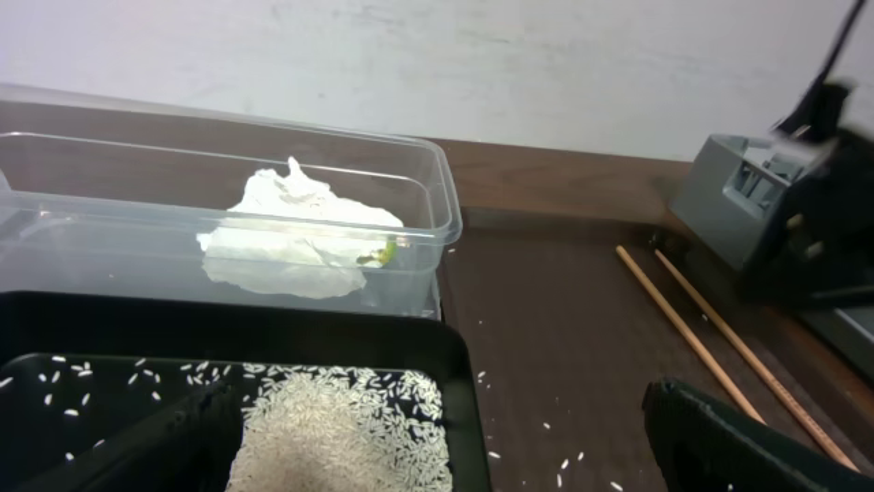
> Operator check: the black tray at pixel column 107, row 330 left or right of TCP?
left
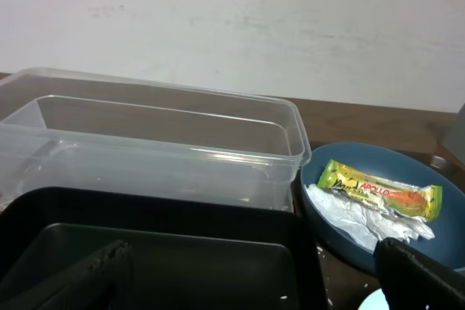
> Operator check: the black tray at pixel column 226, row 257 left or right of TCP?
left
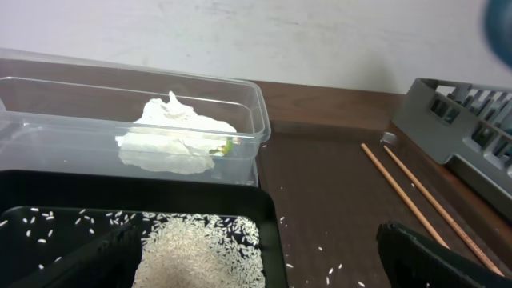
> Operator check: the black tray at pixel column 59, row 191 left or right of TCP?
left
